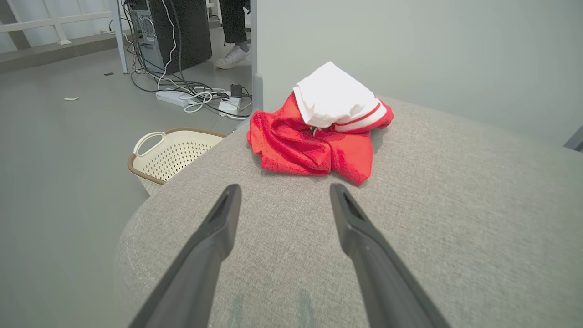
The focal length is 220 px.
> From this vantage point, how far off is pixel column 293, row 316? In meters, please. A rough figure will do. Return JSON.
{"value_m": 0.15}
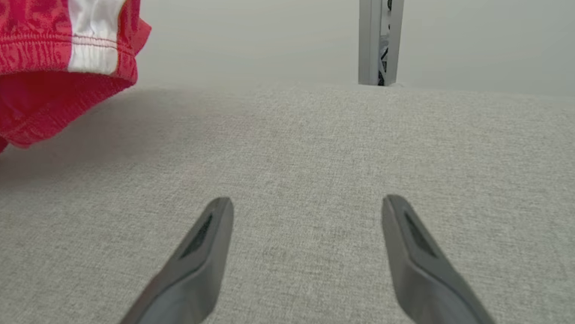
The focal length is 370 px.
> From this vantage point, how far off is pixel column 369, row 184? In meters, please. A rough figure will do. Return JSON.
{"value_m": 0.22}
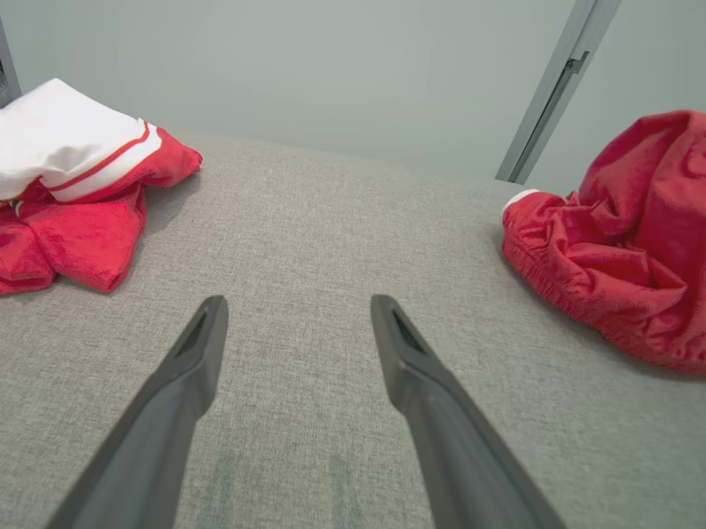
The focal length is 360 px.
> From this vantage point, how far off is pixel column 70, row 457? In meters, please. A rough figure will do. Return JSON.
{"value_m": 0.12}
